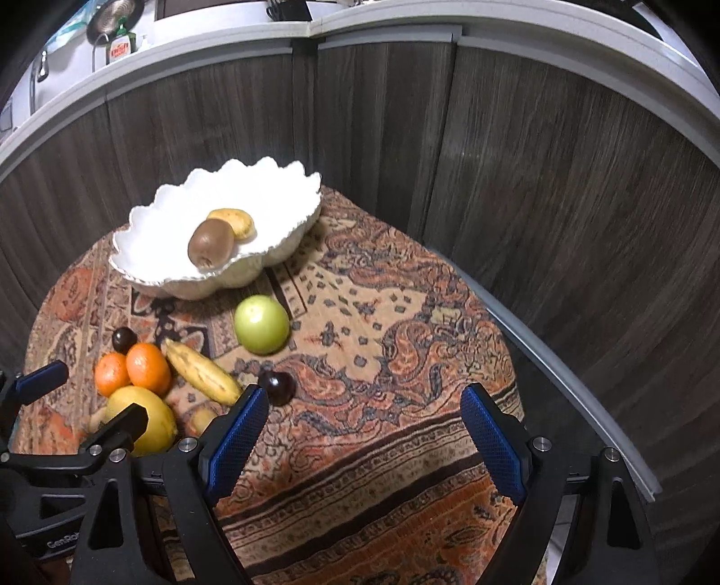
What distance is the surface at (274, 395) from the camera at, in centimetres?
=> Looks like 18.8 cm.
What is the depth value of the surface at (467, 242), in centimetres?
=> The camera is 35.5 cm from the surface at (467, 242).
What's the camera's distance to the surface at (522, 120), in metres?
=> Close to 0.204 m.
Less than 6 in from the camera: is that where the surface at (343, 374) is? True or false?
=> False
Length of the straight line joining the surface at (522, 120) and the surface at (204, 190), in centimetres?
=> About 44.2 cm.
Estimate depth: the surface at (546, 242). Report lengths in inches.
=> That's 10.0 in.
